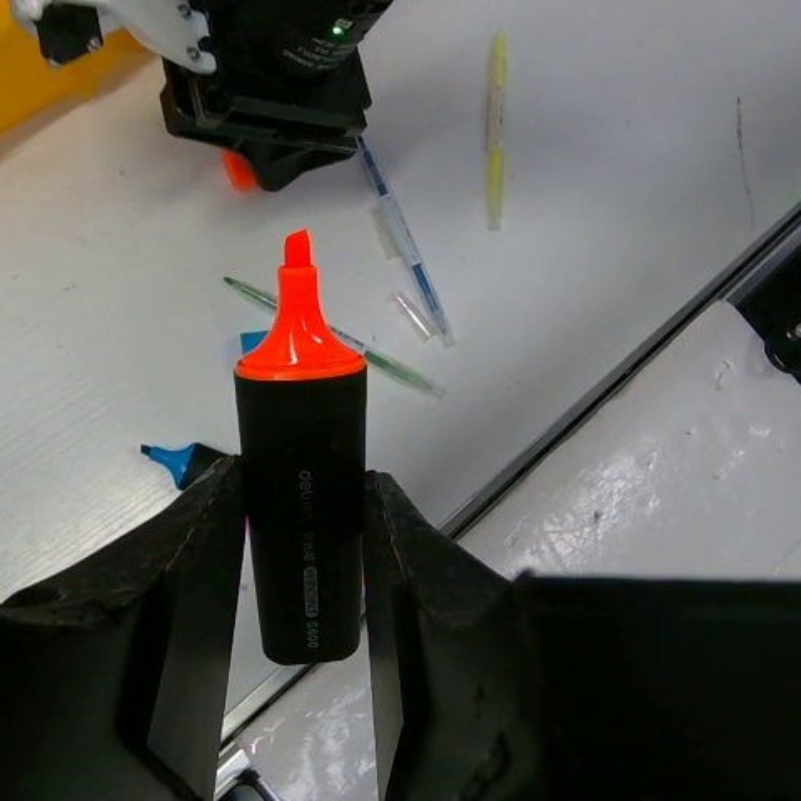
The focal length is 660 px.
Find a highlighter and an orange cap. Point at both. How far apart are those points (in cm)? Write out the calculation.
Highlighter: at (302, 382), depth: about 12.7 cm
Orange cap: at (299, 349), depth: about 12.9 cm
Gap in the image plane: about 0.7 cm
Depth gap = 12.9 - 12.7 = 0.2 cm
Total distance = sqrt(gap in the image plane^2 + depth gap^2) = sqrt(0.7^2 + 0.2^2) = 0.7 cm
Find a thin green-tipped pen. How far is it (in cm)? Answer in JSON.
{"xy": [384, 362], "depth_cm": 39.1}
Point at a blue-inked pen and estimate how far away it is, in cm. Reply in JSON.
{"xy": [391, 216], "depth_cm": 40.5}
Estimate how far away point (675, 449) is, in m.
0.40
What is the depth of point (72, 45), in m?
0.26
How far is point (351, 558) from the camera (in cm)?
9.1
